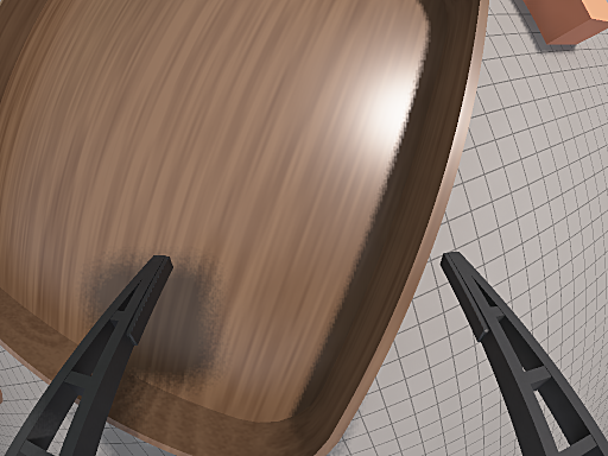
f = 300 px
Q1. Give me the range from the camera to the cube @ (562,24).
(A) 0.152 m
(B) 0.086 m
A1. B

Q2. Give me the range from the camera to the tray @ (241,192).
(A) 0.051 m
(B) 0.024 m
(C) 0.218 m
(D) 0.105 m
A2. D

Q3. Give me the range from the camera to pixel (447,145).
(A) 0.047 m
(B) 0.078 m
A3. B

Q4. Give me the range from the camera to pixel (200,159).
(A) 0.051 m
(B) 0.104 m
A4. B

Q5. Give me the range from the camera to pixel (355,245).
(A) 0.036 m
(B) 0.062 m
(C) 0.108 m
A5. C

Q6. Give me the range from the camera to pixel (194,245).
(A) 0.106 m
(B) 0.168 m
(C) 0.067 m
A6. A

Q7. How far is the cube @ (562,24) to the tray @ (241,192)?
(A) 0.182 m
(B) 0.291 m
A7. A

